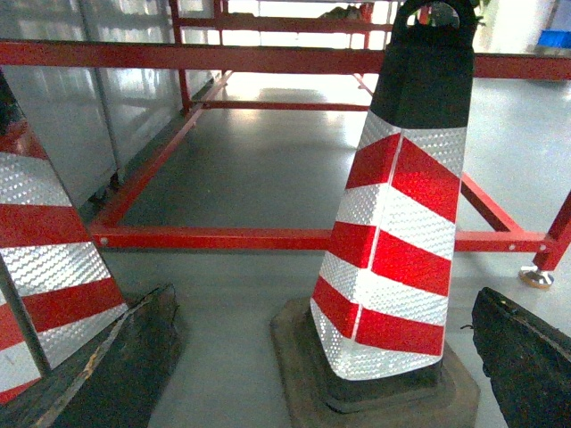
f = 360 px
Query: distance from camera to the surface at (376,329) (inches)? A rough figure will do. Leave out the unit.
Result: 22
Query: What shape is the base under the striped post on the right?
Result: Roughly square with rounded corners
Query: Quick one: the surface at (493,326) or the surface at (96,310), which is farther out from the camera?
Result: surface at (96,310)
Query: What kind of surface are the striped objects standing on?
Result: A smooth grey floor
Query: Can you see whether the red-and-white striped cone at (393,242) or the surface at (106,30) is farther from the camera?
Result: surface at (106,30)
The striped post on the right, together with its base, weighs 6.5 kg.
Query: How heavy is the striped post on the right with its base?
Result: It weighs 6.5 kg, including its base.
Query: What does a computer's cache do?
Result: It keeps frequently used data close at hand so that it can be accessed more quickly.
Query: Is the surface at (26,260) more in the foreground than the surface at (22,20)?
Result: Yep
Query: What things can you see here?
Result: There are red-and-white striped posts, a red metal frame, a grey floor and dark gripper fingers at the edges.
